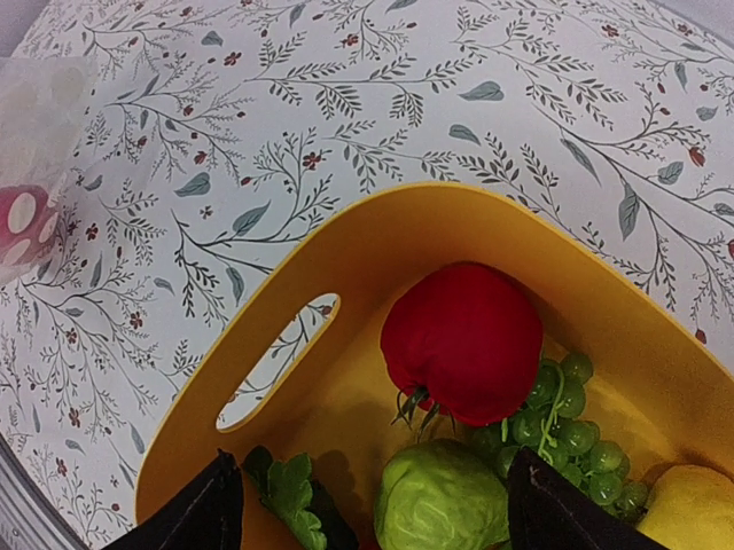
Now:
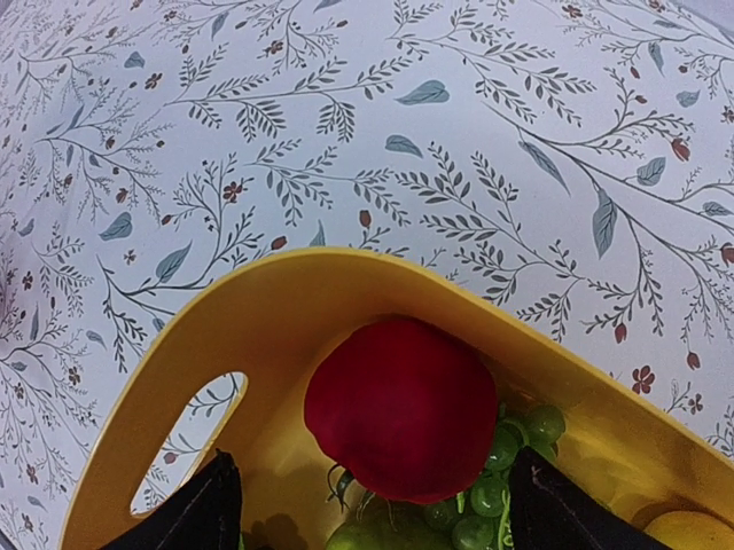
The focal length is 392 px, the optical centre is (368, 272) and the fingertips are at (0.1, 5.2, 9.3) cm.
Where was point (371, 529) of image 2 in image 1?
[428, 451]
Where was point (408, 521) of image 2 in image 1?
[457, 448]
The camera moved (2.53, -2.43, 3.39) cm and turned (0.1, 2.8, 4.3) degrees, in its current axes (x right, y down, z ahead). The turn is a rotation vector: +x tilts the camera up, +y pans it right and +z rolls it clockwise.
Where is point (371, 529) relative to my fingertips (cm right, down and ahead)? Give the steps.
In image 1: (428, 451)
Lens distortion: too large to triangulate
Depth ~ 13.9 cm
Right of the camera ~ 0.1 cm
Down from the camera ~ 10.7 cm
Offset = (right, down, depth) - fingertips = (0.1, 10.7, 13.9) - (0.1, 5.2, 9.3) = (0.0, 5.5, 4.6) cm
Would closing now pinch that exact spot? no
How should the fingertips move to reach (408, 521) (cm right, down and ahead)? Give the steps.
In image 1: (457, 448)
Lens distortion: too large to triangulate
Depth ~ 14.7 cm
Right of the camera ~ 1.8 cm
Down from the camera ~ 10.9 cm
Offset = (right, down, depth) - fingertips = (1.8, 10.9, 14.7) - (0.1, 5.2, 9.3) = (1.7, 5.7, 5.4) cm
Would closing now pinch that exact spot? no
